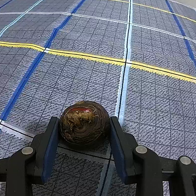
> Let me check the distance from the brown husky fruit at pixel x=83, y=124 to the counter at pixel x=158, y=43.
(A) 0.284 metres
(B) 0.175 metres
B
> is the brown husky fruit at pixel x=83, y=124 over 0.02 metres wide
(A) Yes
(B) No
A
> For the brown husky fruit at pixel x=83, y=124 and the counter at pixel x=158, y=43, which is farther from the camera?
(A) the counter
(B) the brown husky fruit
A
